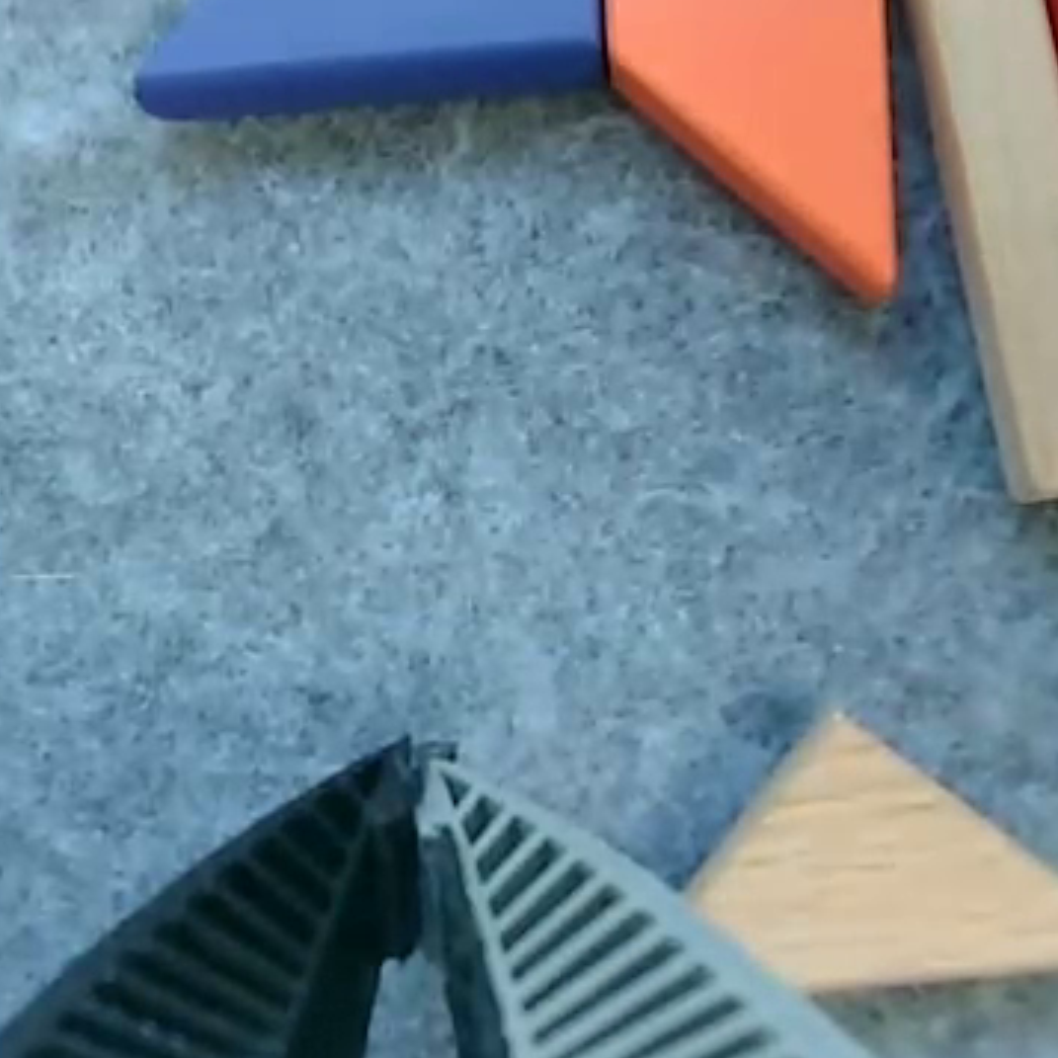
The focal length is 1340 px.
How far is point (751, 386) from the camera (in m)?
0.126
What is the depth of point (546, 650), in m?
0.127
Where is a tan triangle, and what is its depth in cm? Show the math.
Position in the image: (890, 881)
Opposite edges: (871, 988), (993, 824)
Apparent size = √((993 - 871)² + (988 - 824)²) = 204 px
True size ≈ 1.7 cm
Distance from the camera = focal length · true size / apparent size = 1340 · 1.7 / 204 = 11.2 cm
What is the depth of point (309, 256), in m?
0.132
